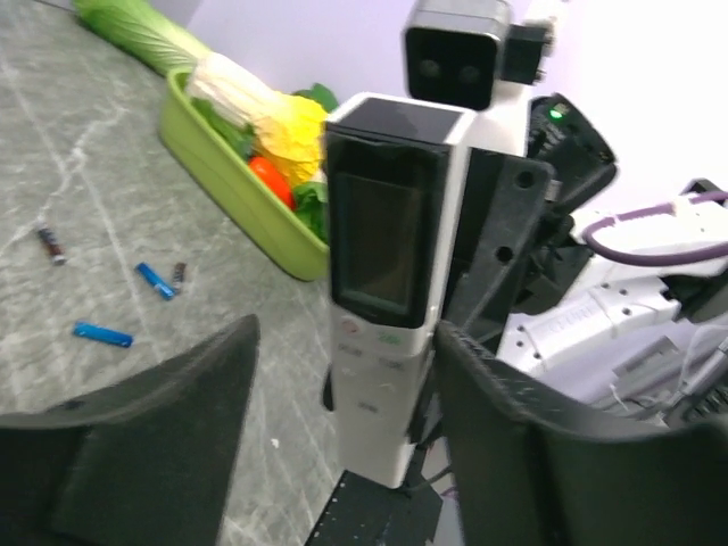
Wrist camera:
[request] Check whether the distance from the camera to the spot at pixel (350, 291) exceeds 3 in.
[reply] Yes.
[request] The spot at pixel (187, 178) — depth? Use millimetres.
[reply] 583 mm.
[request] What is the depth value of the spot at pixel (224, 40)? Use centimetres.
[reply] 81.9 cm.
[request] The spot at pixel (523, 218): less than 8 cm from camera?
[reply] No.
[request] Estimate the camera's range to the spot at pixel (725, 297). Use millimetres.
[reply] 419 mm.
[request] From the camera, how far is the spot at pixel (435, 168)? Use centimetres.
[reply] 9.7 cm.
